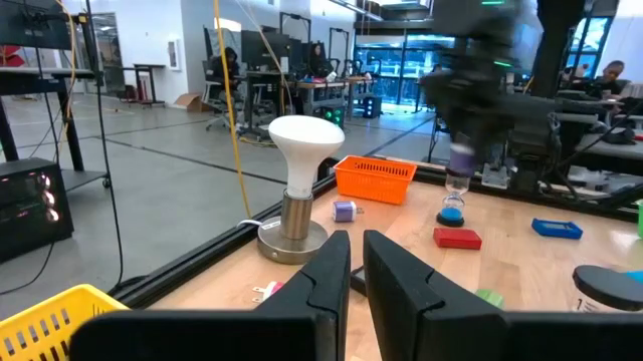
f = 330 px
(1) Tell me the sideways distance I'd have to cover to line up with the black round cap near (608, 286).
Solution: 7.9 in right
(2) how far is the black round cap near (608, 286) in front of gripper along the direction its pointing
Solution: about 4.1 in
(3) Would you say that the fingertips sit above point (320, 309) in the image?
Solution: yes
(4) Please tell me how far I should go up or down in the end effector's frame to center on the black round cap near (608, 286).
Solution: 3.8 in down
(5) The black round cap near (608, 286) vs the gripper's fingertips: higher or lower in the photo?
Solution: lower
